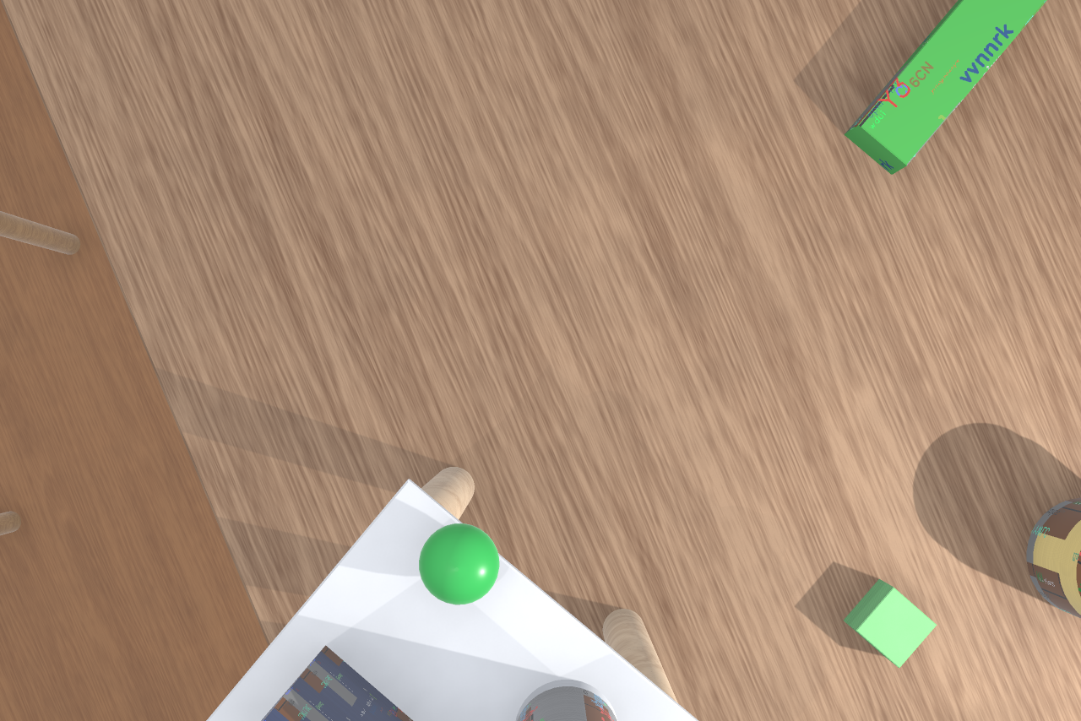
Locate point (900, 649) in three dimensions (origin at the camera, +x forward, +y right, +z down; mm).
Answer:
(890, 242, 194)

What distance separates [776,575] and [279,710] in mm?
492

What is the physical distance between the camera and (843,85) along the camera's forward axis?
936 millimetres

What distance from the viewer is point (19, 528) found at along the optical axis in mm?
1776

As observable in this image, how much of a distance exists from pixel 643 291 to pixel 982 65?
0.274m

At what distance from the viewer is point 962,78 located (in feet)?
2.937

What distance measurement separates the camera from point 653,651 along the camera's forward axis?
80.0 cm

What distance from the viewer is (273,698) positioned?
637 millimetres

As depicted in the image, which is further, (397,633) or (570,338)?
(570,338)

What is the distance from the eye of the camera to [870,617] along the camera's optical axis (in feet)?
2.922

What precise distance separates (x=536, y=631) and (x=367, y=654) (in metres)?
0.082

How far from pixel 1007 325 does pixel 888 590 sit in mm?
206

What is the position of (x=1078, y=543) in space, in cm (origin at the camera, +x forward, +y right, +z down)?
(84.5, 34.3, 11.6)

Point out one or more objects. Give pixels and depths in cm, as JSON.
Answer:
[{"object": "ball", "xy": [459, 564], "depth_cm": 60.1}]

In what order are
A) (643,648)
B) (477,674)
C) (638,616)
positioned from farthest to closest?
1. (638,616)
2. (643,648)
3. (477,674)

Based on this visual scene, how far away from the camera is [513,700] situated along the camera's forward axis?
0.637 m

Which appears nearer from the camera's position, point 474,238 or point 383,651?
point 383,651

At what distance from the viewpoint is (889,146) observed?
0.894m
